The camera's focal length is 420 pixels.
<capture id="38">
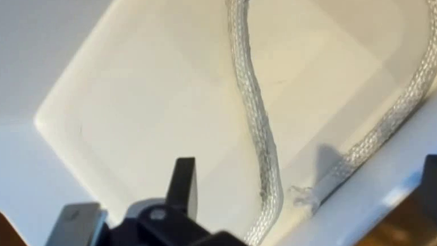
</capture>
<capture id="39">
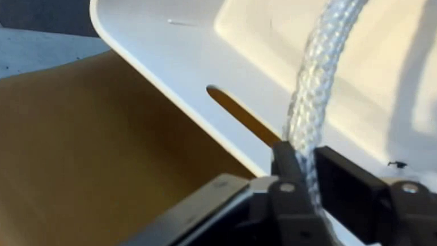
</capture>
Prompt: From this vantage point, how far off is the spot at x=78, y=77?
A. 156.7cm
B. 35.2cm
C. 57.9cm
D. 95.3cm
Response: B

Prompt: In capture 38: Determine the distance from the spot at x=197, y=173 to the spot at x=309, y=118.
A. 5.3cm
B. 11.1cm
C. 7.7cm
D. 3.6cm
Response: B

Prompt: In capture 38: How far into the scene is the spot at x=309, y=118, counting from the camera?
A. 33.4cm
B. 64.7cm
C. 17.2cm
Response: A

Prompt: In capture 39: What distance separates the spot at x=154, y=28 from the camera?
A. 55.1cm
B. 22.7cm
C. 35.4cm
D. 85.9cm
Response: C

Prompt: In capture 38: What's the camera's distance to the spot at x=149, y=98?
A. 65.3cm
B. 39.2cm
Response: B

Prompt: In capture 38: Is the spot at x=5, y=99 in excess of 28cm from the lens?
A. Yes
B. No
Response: A

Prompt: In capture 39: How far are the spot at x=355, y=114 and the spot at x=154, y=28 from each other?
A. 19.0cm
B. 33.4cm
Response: A

